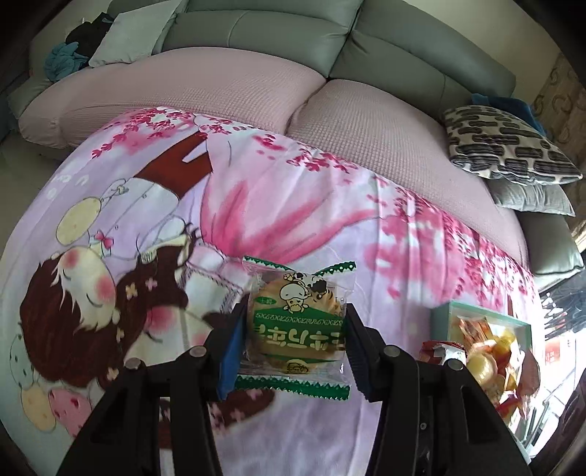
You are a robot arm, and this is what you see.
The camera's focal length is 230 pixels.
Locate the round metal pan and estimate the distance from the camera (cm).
I can't find the round metal pan in this picture.
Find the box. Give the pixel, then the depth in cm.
(442,324), 18.7 centimetres
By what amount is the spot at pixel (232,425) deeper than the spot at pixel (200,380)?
Approximately 6.7 centimetres
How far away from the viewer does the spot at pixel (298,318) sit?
Approximately 10.0 centimetres
